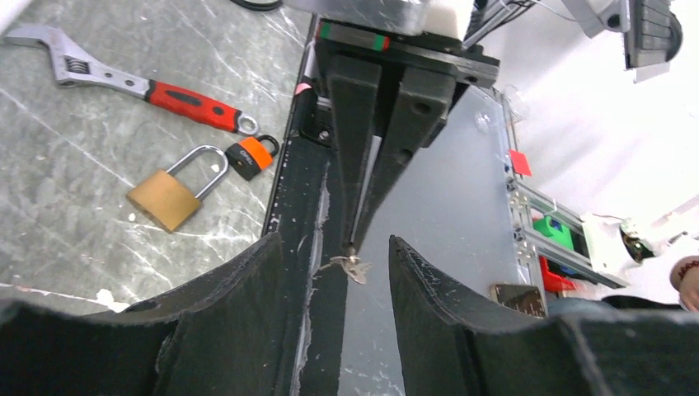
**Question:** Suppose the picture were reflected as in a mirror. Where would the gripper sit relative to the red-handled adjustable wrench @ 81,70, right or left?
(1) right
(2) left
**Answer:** (2)

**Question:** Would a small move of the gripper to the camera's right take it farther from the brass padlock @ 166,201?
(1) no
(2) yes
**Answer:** (2)

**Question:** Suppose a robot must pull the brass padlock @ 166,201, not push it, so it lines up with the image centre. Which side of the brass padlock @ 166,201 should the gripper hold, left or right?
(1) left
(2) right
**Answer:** (2)

